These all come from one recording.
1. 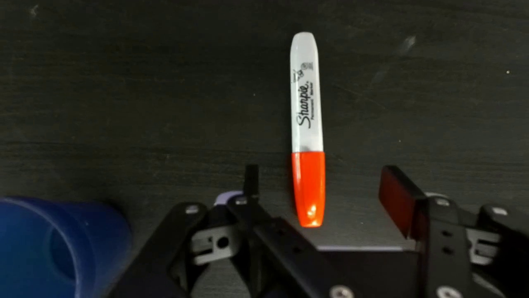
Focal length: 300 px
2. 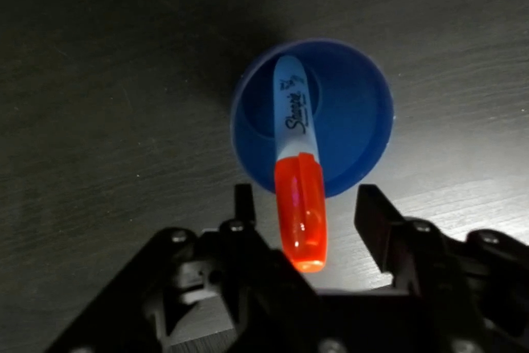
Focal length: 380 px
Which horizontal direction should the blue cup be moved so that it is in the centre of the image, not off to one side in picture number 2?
left
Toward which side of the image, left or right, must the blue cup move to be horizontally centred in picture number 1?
right
